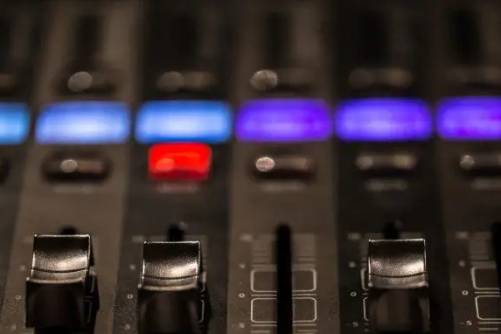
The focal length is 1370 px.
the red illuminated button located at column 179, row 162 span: 0.5 inches
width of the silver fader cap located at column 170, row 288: 0.5 inches
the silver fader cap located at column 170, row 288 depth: 10.6 inches
